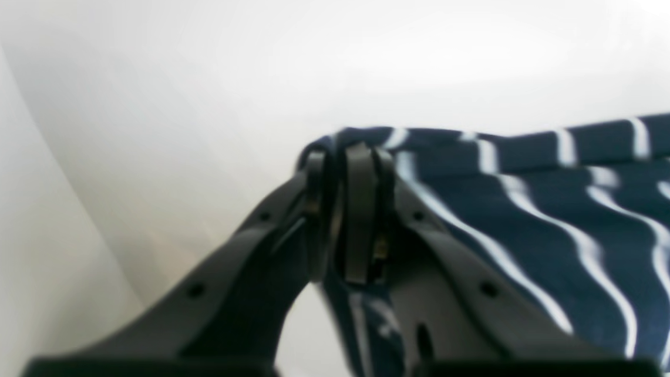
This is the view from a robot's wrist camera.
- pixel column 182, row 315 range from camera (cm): 6
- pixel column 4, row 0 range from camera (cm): 41
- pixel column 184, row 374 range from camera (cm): 4
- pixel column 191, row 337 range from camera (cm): 5
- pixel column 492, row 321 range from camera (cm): 6
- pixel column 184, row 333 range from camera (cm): 5
